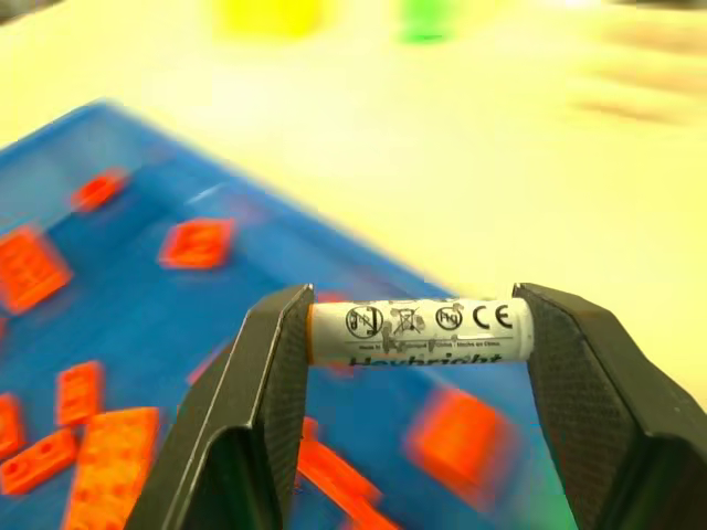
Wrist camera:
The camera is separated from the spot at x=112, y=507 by 17.3 centimeters.
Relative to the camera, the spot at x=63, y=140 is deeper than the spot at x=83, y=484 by 11.4 centimeters.
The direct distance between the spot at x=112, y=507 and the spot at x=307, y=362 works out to 14.0 centimeters.
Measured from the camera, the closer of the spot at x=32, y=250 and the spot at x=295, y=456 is the spot at x=295, y=456.
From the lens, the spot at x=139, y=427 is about 19.3 centimeters away.
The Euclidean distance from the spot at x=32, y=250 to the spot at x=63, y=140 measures 7.7 centimeters.
